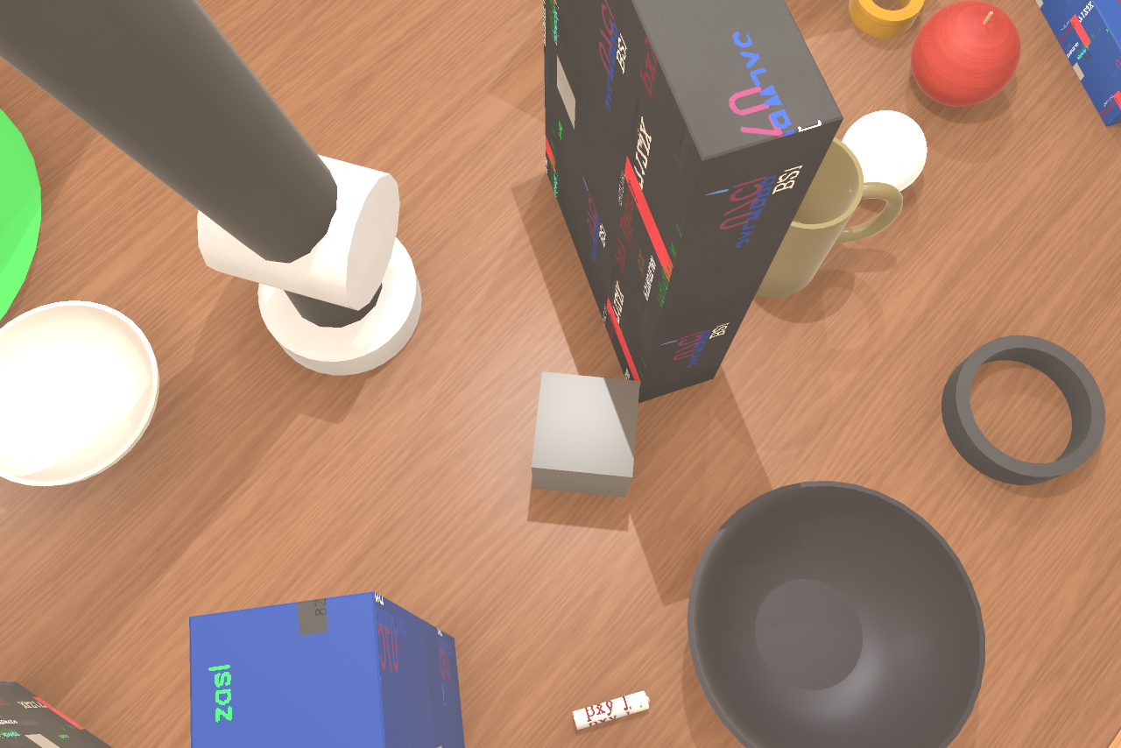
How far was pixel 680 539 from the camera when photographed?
0.596 metres

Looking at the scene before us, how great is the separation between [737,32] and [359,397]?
36.2 cm

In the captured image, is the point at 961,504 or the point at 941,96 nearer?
the point at 961,504

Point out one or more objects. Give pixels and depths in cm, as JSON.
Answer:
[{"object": "bowl", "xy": [72, 391], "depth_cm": 62.0}, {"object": "battery", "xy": [610, 709], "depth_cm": 55.4}]

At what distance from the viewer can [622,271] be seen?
53.3 centimetres

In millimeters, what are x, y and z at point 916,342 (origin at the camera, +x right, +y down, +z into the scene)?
(238, -21, 639)

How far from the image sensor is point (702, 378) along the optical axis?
62.0cm

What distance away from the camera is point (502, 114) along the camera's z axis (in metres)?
0.694

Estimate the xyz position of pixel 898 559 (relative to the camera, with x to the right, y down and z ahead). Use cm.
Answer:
(20.0, 10.9, 56.6)

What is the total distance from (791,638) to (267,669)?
35.7cm

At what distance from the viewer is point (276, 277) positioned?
0.514m

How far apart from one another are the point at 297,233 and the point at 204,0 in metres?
0.361

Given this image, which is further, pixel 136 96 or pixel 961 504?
pixel 961 504

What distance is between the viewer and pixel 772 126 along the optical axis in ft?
1.128

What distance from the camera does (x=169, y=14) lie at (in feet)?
0.995

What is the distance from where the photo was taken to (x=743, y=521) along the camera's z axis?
554mm

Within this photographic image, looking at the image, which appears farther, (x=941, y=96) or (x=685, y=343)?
(x=941, y=96)

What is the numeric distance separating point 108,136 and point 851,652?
1.568 ft
